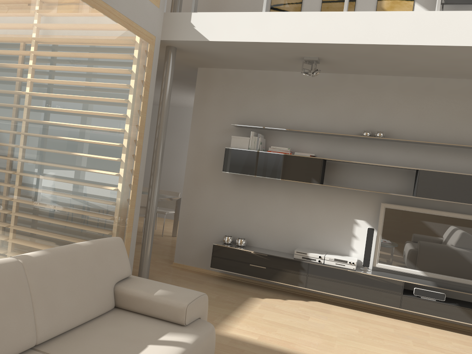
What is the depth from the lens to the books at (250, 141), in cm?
508.3
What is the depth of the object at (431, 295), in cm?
431.4
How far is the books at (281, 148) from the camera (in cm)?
494.7
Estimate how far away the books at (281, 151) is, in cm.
494.2
